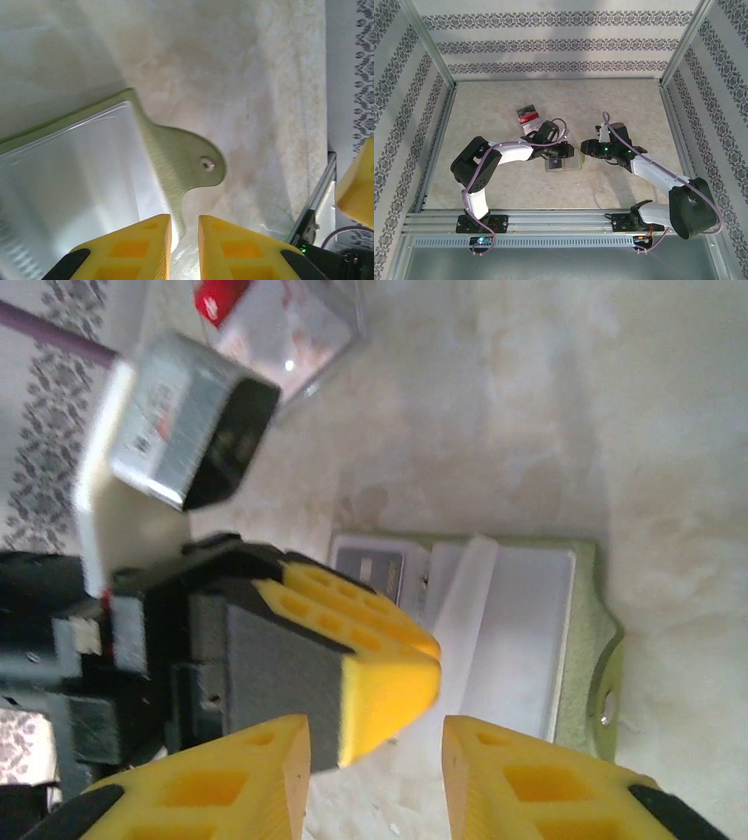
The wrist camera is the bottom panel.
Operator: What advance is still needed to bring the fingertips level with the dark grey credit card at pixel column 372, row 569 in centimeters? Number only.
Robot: 14.4
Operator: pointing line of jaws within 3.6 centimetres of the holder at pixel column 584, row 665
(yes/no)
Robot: no
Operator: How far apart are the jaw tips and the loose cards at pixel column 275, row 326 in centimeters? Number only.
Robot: 26.9
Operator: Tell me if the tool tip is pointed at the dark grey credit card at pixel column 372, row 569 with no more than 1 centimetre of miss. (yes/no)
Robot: no
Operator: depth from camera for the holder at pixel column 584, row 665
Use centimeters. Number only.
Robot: 16.9
